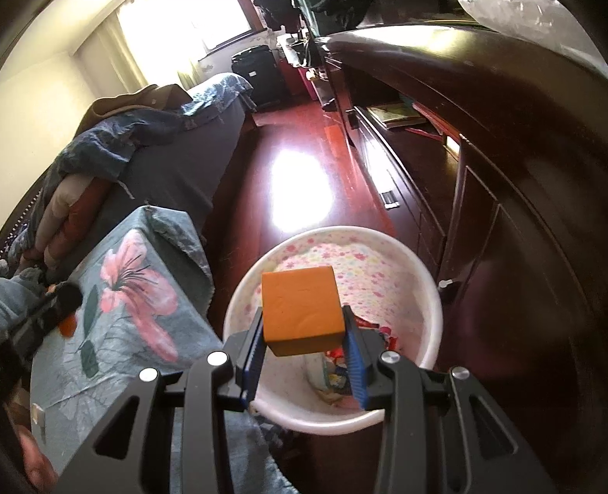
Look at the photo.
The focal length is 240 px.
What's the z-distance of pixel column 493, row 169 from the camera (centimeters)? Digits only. 13
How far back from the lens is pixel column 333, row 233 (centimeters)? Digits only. 28
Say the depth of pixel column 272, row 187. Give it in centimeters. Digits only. 122
